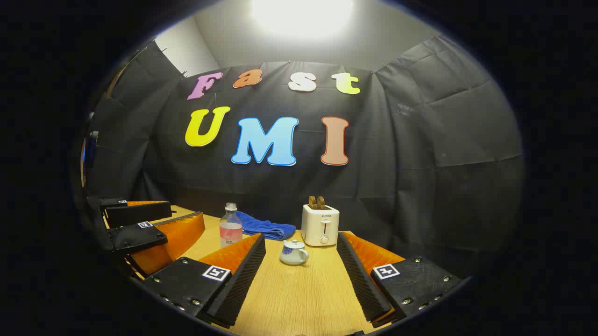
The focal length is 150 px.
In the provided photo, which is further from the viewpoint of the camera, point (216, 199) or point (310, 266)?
point (216, 199)

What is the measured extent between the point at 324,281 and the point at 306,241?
0.773ft

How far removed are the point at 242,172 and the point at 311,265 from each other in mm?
577

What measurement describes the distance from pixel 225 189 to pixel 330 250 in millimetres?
595

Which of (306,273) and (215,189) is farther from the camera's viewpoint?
(215,189)

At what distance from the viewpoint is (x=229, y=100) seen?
0.784 m

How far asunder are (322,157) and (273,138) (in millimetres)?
280

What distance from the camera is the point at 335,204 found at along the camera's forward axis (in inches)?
29.13

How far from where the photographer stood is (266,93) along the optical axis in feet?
2.696

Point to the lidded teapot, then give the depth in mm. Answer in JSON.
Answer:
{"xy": [293, 253], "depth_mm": 352}

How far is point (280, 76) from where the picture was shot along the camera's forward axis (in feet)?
2.855

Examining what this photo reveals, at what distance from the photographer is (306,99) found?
82.7 centimetres

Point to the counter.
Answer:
(299, 294)

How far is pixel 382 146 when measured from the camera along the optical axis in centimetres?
71.5

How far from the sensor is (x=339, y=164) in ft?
2.511

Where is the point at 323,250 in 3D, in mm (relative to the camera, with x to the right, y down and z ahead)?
(84, 317, 457)

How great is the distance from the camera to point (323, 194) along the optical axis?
2.448ft

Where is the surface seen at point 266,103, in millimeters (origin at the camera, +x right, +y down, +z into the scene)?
(-197, -470, 803)

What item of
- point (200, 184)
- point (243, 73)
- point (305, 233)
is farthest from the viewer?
point (243, 73)
